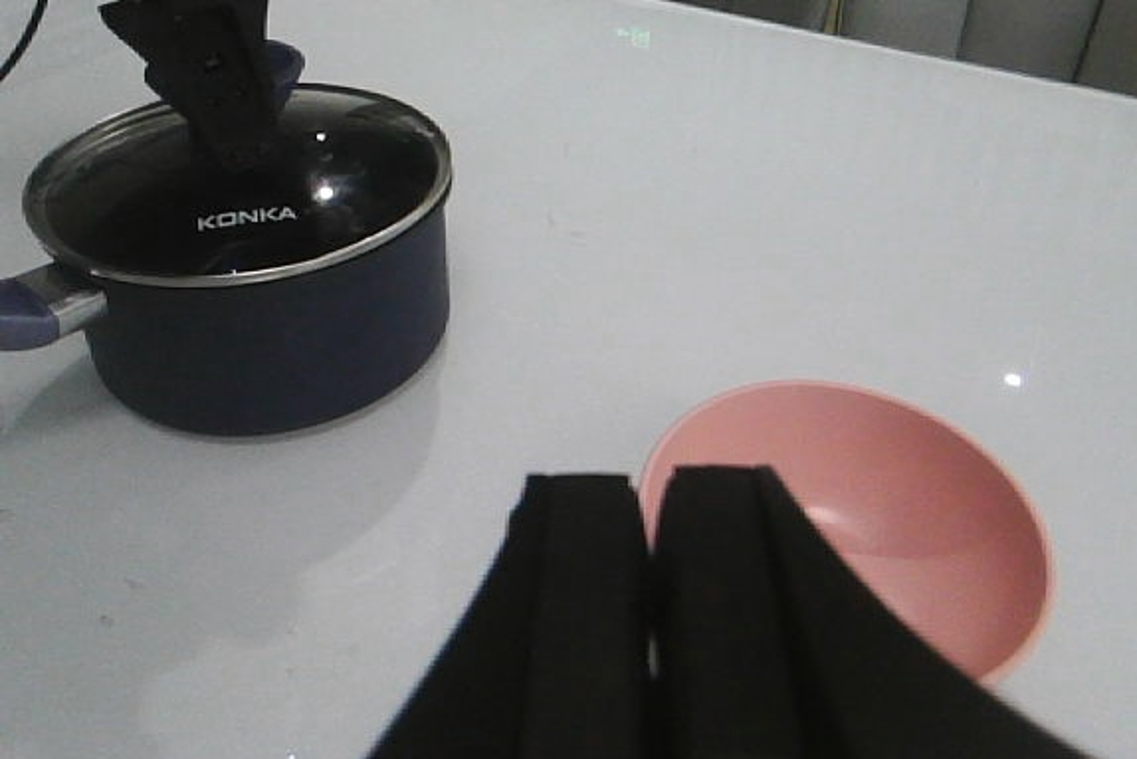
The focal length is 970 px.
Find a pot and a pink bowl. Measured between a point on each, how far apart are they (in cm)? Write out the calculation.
Pot: pixel (262, 300), depth ≈ 36.9 cm
Pink bowl: pixel (908, 500), depth ≈ 37.0 cm
Difference in the image plane ≈ 25.5 cm
Depth difference = 37.0 - 36.9 = 0.1 cm
Straight-line distance = √(difference in the image plane² + depth difference²) = √(25.5² + 0.1²) = 25.5 cm
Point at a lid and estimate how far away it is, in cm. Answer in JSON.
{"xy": [129, 203], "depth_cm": 38.9}
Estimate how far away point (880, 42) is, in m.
1.031
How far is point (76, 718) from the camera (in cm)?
31.1
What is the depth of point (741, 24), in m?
0.867
